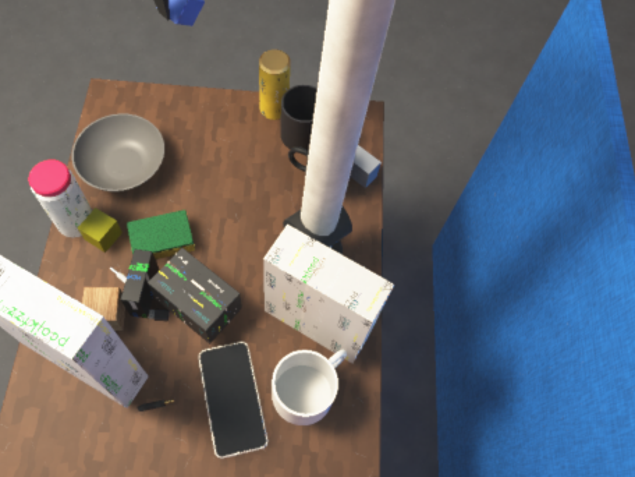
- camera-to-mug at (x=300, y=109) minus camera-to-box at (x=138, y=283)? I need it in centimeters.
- It's 21.5 centimeters deeper.
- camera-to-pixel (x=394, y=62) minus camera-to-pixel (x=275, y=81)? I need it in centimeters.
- It's 99.4 centimeters deeper.
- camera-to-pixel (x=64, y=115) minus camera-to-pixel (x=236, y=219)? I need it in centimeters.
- It's 81.2 centimeters deeper.
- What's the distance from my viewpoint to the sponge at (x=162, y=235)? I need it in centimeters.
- It's 99.7 centimeters away.
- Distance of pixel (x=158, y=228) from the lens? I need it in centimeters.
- Looks like 100.2 centimeters.
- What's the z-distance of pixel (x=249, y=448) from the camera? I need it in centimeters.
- It's about 89.1 centimeters away.
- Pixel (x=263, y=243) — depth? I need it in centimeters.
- Approximately 103.9 centimeters.
